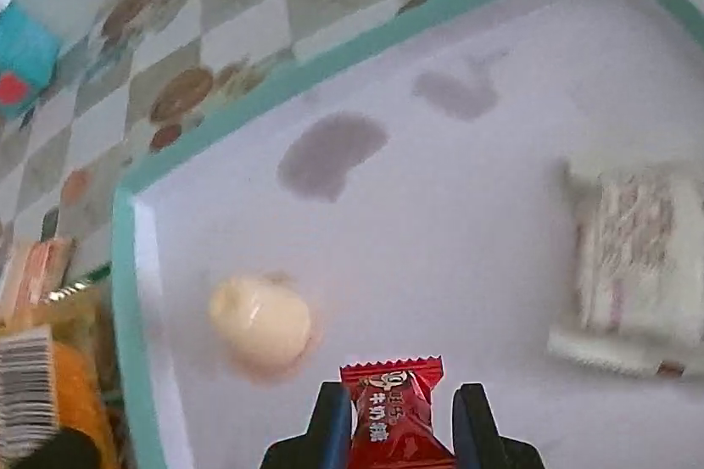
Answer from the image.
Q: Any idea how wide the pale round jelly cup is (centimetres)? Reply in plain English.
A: The breadth of the pale round jelly cup is about 3.6 cm.
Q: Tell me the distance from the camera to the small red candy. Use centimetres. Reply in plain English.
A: In this image, the depth of the small red candy is roughly 12.9 cm.
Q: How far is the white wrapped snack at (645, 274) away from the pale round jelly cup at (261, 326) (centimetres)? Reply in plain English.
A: The direct distance between the white wrapped snack and the pale round jelly cup works out to 13.9 cm.
